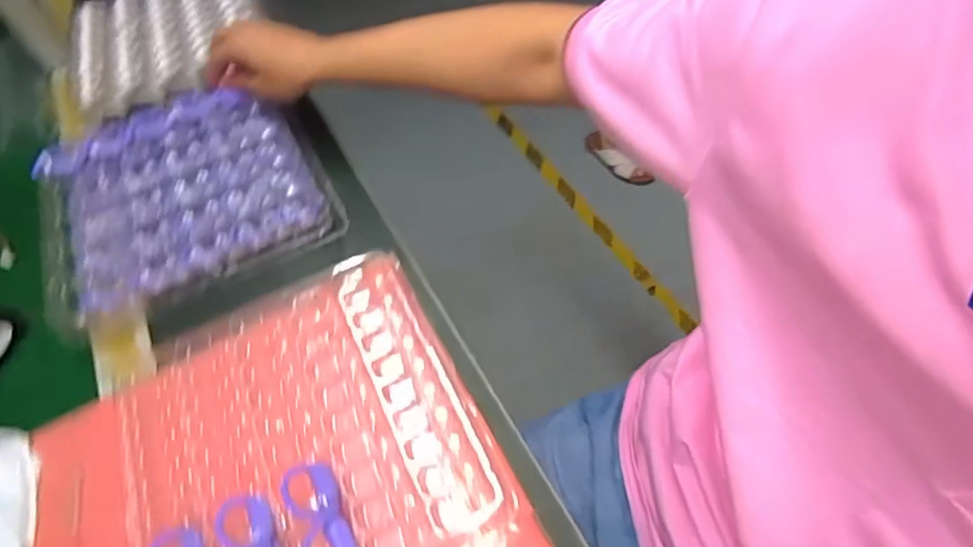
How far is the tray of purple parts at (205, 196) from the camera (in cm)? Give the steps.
Opposite edges: (46, 295), (330, 186)
Real size ≈ 31.4 cm
Apparent size = √((330 - 46)² + (295 - 186)²) = 304 px
Focal length ≈ 570 px
Distance = focal length · real size / apparent size = 570 · 31.4 / 304 = 58.9 cm
